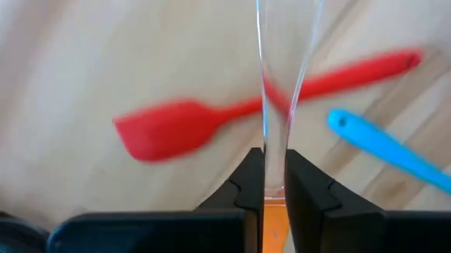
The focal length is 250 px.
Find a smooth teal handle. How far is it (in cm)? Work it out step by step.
Position in the image: (355, 129)
Opposite edges: (391, 164), (402, 145)
Span in pixels = √((402 − 391)² + (164 − 145)²) = 22 px
Real span ≈ 1.6 cm
Depth = focal length × real span ÷ span in pixels = 250 × 1.6 ÷ 22 = 18.2 cm
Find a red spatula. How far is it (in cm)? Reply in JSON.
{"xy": [168, 129], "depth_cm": 17.2}
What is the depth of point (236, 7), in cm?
15.5
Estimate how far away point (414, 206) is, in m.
0.206
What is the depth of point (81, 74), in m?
0.159
